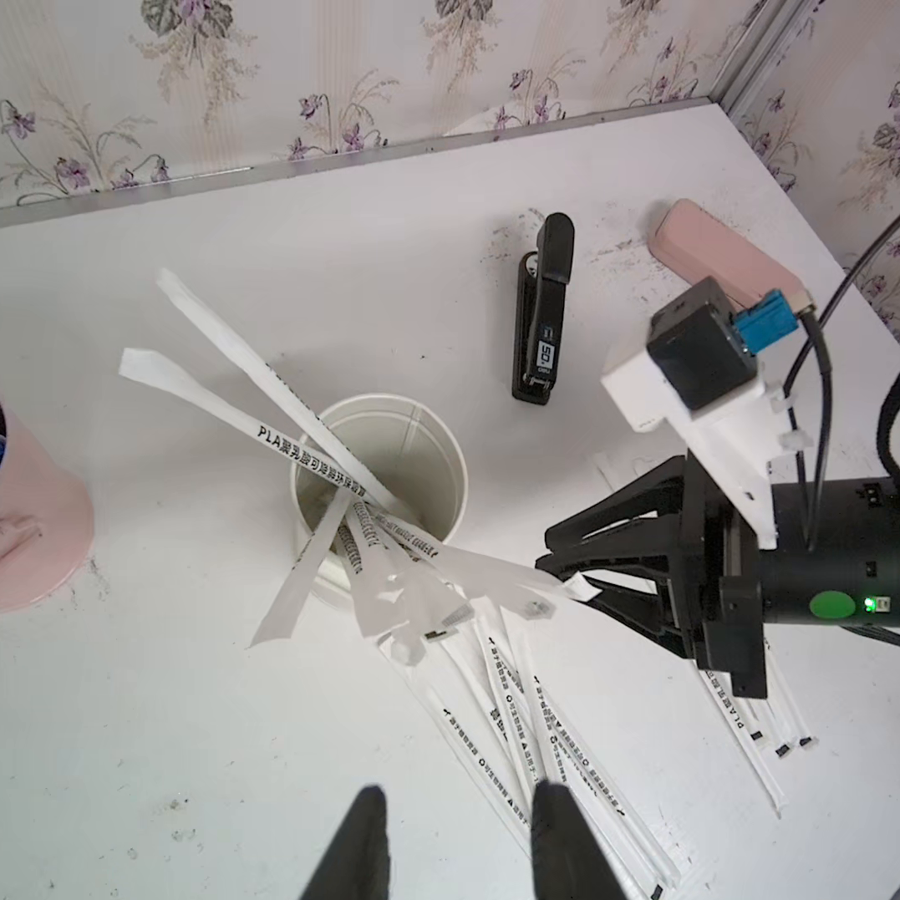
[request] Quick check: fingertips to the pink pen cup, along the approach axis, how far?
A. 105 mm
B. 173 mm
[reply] B
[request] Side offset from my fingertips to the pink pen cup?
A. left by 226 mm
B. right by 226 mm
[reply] A
